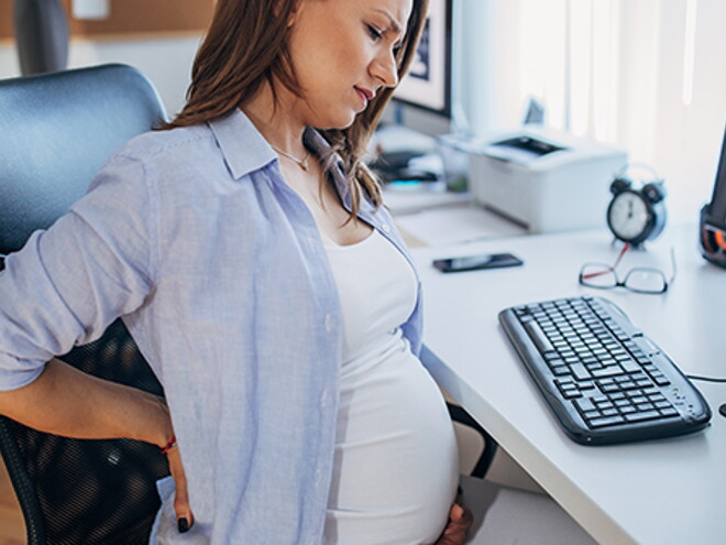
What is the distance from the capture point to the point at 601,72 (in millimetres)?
2104

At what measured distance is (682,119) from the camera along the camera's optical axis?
1.86 meters

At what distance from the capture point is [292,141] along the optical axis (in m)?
1.18

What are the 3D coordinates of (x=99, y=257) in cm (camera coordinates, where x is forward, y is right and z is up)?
(85, -27, 2)

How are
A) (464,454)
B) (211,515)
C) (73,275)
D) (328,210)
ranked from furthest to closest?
1. (464,454)
2. (328,210)
3. (211,515)
4. (73,275)

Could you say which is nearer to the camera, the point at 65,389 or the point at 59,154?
the point at 65,389

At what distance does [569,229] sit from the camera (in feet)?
6.21

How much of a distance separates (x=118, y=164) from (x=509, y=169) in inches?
47.5

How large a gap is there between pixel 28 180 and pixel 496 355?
69cm

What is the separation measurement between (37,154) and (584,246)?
3.57 feet

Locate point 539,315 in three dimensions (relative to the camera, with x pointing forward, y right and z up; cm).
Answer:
(129, 27, -7)

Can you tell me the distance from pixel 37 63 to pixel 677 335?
1934 millimetres

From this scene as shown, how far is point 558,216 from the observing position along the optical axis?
187cm

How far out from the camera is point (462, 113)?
263cm

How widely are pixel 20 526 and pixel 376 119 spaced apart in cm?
151

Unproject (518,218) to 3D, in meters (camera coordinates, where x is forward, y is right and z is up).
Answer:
(1.95, 0.36, 0.12)

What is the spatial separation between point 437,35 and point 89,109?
4.09 ft

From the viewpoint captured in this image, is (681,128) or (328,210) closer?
(328,210)

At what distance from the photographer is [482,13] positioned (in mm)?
2473

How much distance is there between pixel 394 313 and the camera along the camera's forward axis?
44.1 inches

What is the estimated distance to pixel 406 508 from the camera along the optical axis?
1080 mm

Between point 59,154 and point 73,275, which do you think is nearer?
point 73,275

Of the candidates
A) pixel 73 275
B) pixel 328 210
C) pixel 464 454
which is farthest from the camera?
pixel 464 454
